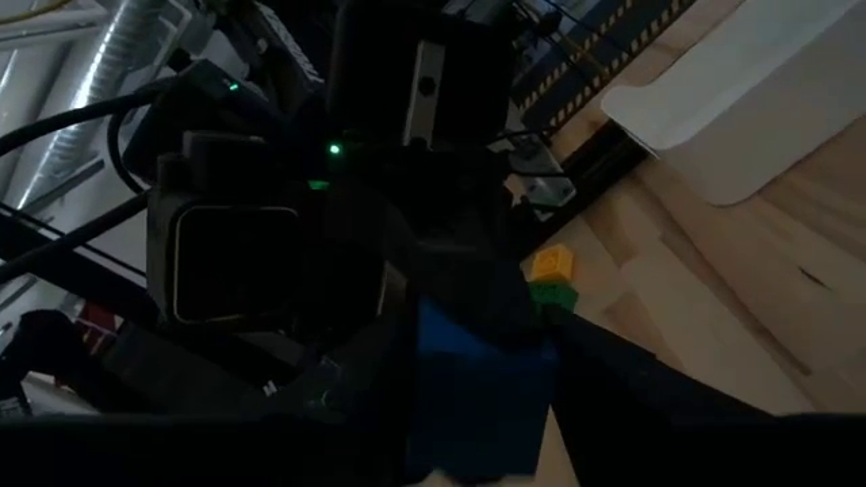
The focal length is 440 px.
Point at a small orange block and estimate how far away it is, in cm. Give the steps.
Location: (555, 259)
Opposite edges: (533, 263), (573, 263)
Apparent size = 573 - 533 = 40 px
Physical size ≈ 3.8 cm
Depth = focal length × physical size / apparent size = 440 × 3.8 / 40 = 41.8 cm
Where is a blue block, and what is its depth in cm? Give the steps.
Location: (485, 386)
Opposite edges: (417, 386), (552, 397)
Apparent size = √((552 - 417)² + (397 - 386)²) = 135 px
Physical size ≈ 2.7 cm
Depth = focal length × physical size / apparent size = 440 × 2.7 / 135 = 8.8 cm
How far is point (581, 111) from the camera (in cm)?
58.5
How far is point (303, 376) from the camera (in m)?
0.068
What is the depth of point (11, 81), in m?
3.544
